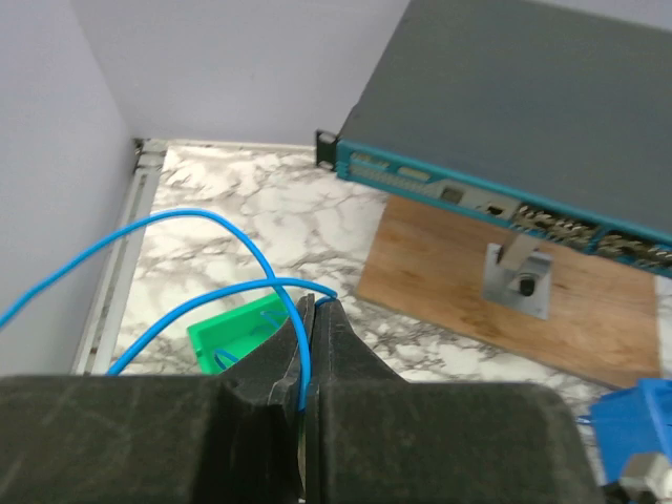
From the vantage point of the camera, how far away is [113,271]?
58.3 cm

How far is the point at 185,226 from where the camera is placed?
61.1cm

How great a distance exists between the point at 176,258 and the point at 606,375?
2.024ft

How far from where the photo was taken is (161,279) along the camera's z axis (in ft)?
1.857

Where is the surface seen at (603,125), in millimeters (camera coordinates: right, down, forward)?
(223, -111, 343)

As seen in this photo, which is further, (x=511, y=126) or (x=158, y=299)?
(x=158, y=299)

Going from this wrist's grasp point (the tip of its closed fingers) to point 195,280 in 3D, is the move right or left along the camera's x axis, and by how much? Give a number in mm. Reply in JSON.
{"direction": "left", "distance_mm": 192}

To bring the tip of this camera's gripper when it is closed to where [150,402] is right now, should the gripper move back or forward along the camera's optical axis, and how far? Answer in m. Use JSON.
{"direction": "back", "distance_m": 0.117}

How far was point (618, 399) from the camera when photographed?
0.486 m

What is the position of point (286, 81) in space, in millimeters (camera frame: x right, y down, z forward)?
(-78, -259, 604)

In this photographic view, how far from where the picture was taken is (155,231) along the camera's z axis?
60.1 cm

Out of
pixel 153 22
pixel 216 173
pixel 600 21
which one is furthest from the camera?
pixel 216 173

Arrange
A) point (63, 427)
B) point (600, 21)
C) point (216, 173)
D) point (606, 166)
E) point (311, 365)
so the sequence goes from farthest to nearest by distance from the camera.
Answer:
point (216, 173) → point (600, 21) → point (606, 166) → point (311, 365) → point (63, 427)

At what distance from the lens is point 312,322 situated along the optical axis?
115 millimetres

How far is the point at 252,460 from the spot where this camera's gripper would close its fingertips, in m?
0.101

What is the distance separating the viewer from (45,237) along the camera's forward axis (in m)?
0.472

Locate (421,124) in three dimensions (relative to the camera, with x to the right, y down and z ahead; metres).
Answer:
(0.067, -0.108, 0.334)

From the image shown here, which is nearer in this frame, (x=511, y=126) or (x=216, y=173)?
(x=511, y=126)

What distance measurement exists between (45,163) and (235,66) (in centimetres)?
27.6

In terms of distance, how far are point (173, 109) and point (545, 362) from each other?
0.669 metres

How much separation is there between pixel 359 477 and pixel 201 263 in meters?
0.590

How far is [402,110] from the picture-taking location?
34.1cm

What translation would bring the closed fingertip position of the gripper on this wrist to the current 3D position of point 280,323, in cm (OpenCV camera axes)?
(-7.0, 7.0, 39.6)

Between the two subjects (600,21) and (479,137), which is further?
(600,21)

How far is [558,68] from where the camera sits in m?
0.381

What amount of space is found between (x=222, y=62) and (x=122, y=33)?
0.129 metres

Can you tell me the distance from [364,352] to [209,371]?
388mm
